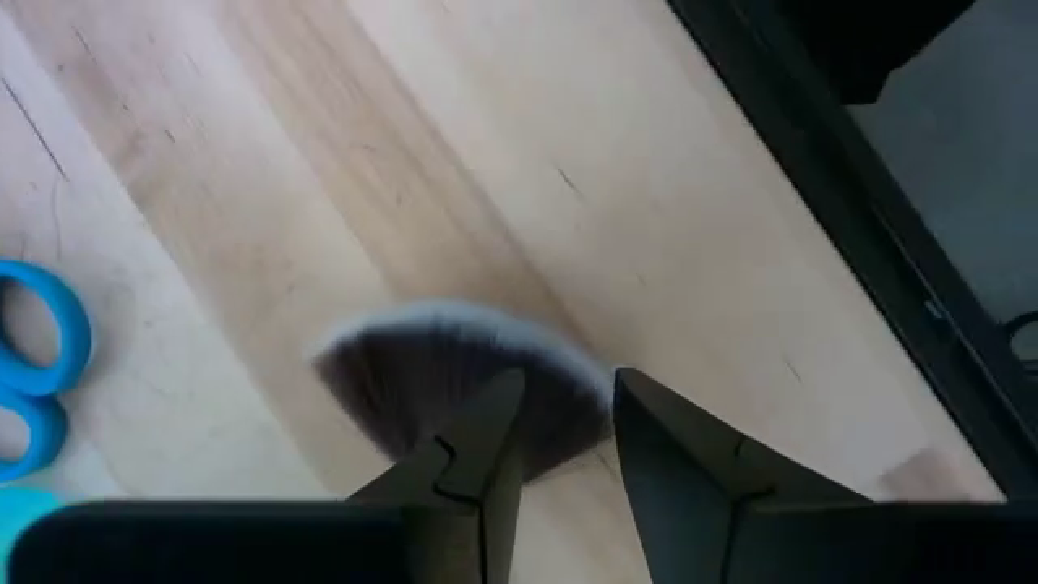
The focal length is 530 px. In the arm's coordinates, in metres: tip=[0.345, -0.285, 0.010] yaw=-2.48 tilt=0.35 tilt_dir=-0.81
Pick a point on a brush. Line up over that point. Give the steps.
Brush: at (463, 382)
Going straight down, the gripper lands at: (568, 377)
Gap right in the image ≈ -0.025 m
Gap up in the image ≈ -0.002 m
Image right, in the arm's axes = (cos(yaw), sin(yaw)) = (cos(-2.48), sin(-2.48)) = (-0.789, -0.614)
Image up, in the arm's axes = (-sin(yaw), cos(yaw)) = (0.614, -0.789)
Move = gap right · image right + gap up · image up = -0.025 · (-0.789, -0.614) + (-0.002) · (0.614, -0.789) = (0.018, 0.017) m
Goal = tip + move = (0.345, -0.285) + (0.018, 0.017) = (0.363, -0.268) m
Distance to move = √(0.018² + 0.017²) = 0.025 m
Lined up to begin with (within 0.02 m)? 0.025 ≥ 0.02, so no
